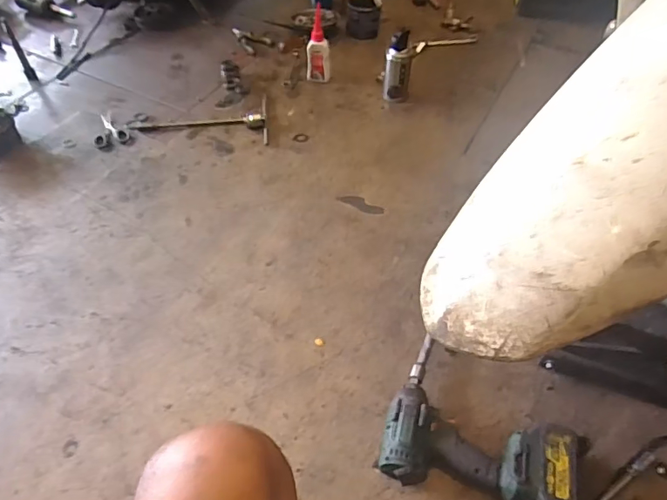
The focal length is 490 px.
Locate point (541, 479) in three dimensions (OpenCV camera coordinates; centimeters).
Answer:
(26.1, 28.8, 61.5)

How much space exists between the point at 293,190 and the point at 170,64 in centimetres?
64.4

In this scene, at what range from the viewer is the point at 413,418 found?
68.0cm

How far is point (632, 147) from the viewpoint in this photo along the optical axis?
8.28 inches

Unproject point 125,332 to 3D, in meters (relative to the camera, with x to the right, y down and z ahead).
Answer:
(-0.355, 0.140, 0.837)

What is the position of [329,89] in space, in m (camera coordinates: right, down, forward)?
(-0.012, -0.437, 1.335)

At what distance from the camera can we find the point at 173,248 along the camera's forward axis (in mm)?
952

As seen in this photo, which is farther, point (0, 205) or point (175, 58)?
point (175, 58)

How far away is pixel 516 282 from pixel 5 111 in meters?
1.286

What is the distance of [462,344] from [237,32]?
1506mm

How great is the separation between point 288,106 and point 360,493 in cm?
91.6

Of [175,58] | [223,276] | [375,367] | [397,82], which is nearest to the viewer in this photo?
[375,367]

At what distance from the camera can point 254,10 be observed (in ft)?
5.230

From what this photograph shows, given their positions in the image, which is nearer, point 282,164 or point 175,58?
point 282,164

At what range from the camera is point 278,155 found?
1149 millimetres

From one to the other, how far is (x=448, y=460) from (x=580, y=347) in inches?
11.56

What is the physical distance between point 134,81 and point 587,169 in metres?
1.365

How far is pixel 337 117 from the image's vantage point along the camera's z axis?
48.96 inches

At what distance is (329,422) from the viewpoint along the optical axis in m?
0.735

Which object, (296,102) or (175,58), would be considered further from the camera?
(175,58)

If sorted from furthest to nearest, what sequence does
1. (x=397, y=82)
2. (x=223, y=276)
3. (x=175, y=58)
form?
(x=175, y=58) > (x=397, y=82) > (x=223, y=276)

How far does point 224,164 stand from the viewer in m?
1.129

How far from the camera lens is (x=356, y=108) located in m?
1.283
